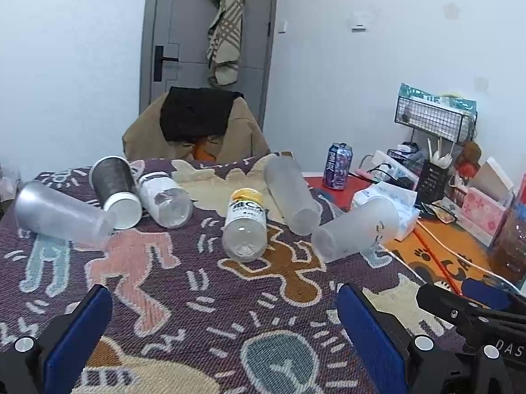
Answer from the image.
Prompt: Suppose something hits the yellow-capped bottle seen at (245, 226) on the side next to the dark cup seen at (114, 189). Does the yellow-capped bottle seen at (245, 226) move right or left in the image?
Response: right

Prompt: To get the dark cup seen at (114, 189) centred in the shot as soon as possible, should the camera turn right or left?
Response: left

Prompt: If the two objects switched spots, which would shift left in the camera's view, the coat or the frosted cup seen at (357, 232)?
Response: the frosted cup

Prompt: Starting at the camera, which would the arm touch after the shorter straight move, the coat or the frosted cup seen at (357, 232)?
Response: the frosted cup

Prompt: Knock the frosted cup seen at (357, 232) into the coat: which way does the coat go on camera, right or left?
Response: left

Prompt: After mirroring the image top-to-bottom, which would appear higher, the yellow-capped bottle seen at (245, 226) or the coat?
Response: the yellow-capped bottle

